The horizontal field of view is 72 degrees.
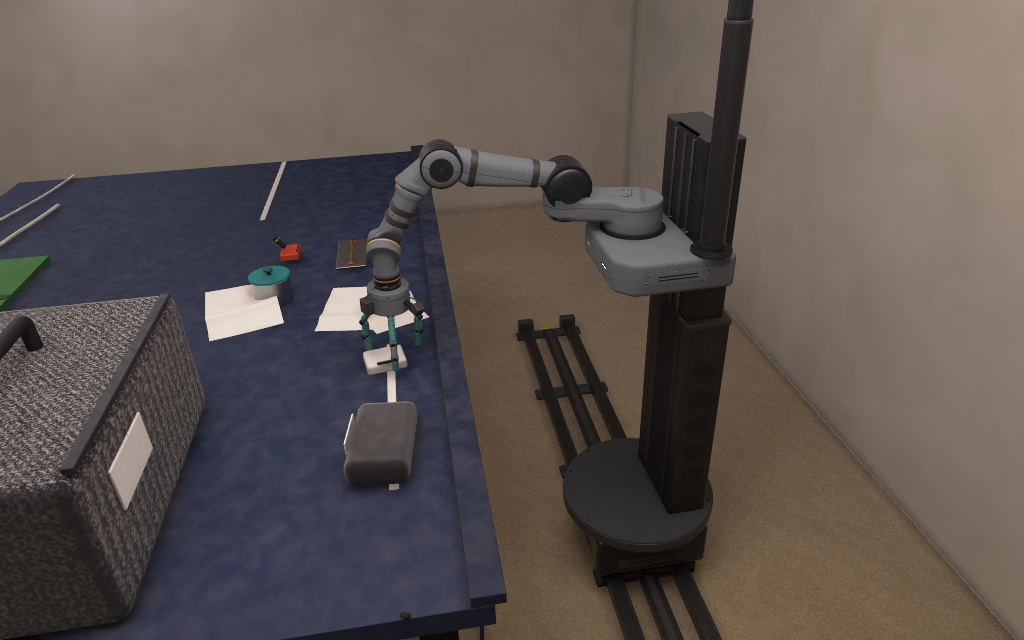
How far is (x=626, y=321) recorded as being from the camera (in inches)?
132.73

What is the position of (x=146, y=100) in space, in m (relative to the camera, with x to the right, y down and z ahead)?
(-2.102, -1.262, 4.039)

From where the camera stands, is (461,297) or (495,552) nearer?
(495,552)

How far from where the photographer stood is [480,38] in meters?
4.163

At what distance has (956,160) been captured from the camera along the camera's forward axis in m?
1.895

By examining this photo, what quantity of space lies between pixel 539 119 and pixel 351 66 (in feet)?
3.893

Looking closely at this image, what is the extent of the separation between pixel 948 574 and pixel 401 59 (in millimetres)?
3652

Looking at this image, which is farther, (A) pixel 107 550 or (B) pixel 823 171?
(B) pixel 823 171

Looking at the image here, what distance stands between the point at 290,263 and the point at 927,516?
7.129ft

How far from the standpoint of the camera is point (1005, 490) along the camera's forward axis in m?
1.855

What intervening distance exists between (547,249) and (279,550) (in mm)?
3020

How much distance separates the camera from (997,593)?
1922 millimetres

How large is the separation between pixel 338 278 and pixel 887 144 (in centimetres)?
175.3

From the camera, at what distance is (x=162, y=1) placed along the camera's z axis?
12.494ft

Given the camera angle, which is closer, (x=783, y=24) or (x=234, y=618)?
(x=234, y=618)

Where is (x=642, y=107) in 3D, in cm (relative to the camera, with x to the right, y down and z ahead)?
(80.3, -130.7, 432.0)

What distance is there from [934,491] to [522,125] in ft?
10.382

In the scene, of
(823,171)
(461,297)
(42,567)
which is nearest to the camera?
(42,567)

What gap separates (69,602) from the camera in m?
1.100

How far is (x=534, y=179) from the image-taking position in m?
1.558

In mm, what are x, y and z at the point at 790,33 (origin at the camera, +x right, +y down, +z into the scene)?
(1039, -1069, 2620)

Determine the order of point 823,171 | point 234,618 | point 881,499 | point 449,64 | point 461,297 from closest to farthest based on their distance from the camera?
1. point 234,618
2. point 881,499
3. point 823,171
4. point 461,297
5. point 449,64

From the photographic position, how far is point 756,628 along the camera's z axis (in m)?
1.931
